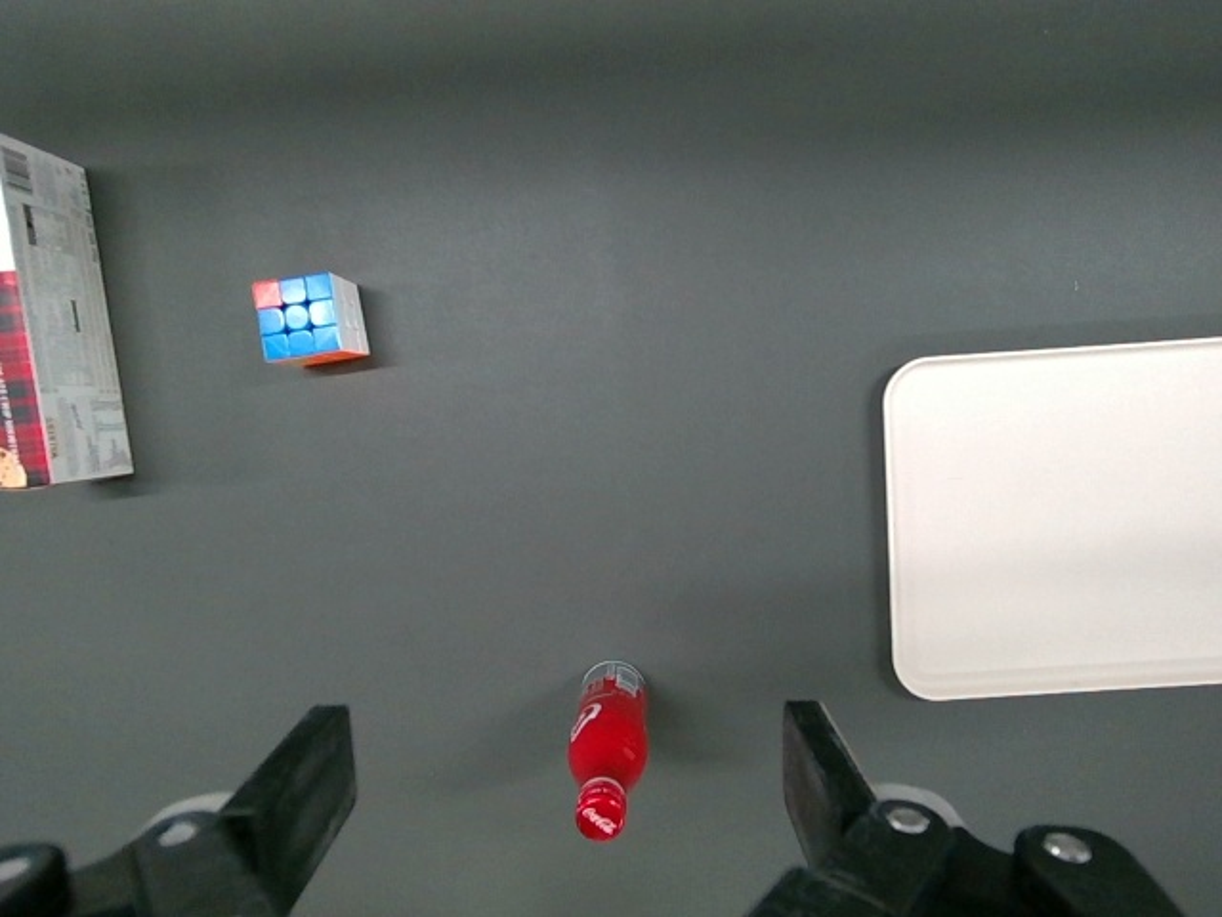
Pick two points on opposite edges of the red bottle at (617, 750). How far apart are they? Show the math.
Physical size ≈ 4.8 cm
Edge pixels: (569, 750), (646, 750)
Apparent size = 646 - 569 = 77 px
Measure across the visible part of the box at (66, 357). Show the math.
Physical size ≈ 23.7 cm
Edge pixels: (66, 163), (66, 480)
Apparent size = 480 - 163 = 317 px
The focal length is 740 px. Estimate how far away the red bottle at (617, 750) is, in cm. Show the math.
Depth = focal length * physical size / apparent size = 740 * 4.8 / 77 = 46.1 cm
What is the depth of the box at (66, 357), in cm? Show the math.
Depth = focal length * physical size / apparent size = 740 * 23.7 / 317 = 55.3 cm
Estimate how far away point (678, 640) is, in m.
0.586
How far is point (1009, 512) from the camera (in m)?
0.570
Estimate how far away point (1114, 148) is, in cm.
54.7
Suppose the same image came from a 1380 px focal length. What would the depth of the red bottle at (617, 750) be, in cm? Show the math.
Depth = focal length * physical size / apparent size = 1380 * 4.8 / 77 = 86.0 cm
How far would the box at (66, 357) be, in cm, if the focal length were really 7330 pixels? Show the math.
Depth = focal length * physical size / apparent size = 7330 * 23.7 / 317 = 548.0 cm
